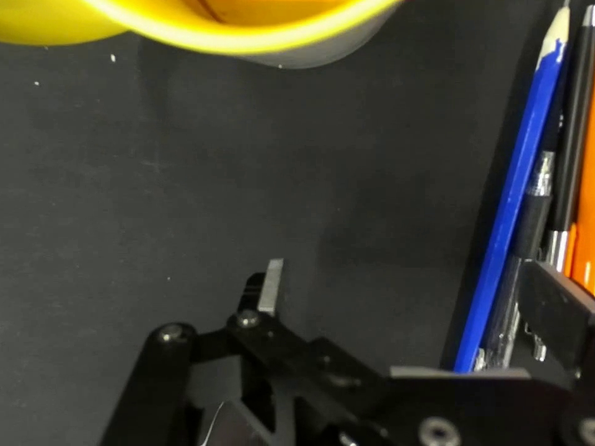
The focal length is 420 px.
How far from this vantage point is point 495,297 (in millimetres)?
173

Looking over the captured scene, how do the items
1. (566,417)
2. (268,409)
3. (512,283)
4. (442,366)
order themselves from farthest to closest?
(442,366) > (512,283) > (268,409) > (566,417)

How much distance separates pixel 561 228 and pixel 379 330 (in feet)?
0.277

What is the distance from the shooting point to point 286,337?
4.11 inches

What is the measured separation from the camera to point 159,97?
0.163 meters

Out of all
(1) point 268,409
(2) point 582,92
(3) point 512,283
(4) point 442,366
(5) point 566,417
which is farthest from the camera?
(4) point 442,366

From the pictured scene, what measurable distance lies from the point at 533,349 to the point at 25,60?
0.234 metres

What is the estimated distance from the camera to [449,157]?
16.1 centimetres

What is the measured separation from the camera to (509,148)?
0.158 meters

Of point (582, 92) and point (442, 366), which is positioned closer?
point (582, 92)

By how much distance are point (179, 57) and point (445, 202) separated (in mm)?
115

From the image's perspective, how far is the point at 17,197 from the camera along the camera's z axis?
18.0 centimetres

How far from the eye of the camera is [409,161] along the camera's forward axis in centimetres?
16.2

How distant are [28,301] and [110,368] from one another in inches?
1.84

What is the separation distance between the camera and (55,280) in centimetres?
19.1

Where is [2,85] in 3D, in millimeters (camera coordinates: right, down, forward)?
(-111, -52, 166)

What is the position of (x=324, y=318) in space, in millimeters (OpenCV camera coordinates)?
(12, 42, 187)

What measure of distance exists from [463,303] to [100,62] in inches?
6.81

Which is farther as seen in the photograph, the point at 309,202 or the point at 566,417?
the point at 309,202

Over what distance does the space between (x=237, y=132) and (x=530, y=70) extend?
0.361 ft

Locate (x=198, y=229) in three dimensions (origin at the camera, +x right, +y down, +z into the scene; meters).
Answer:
(-0.041, 0.003, 0.178)

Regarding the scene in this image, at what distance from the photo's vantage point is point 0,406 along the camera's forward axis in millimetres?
215

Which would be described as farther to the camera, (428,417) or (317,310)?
(317,310)
